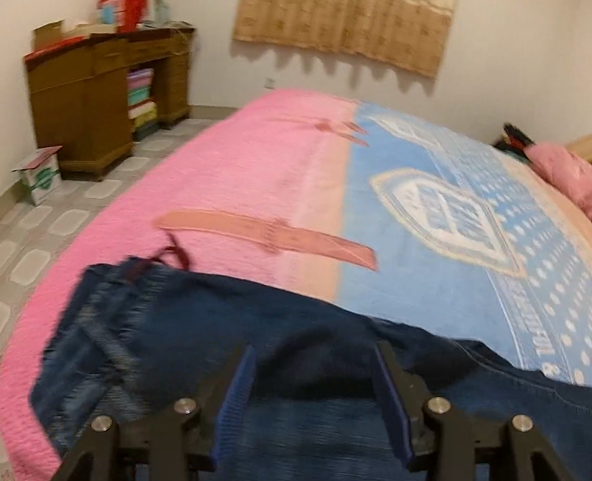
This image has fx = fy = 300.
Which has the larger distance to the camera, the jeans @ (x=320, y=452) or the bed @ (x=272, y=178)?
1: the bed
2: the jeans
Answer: 1
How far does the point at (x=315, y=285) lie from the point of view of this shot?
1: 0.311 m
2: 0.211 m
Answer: 1
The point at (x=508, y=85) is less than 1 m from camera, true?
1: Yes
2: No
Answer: 2
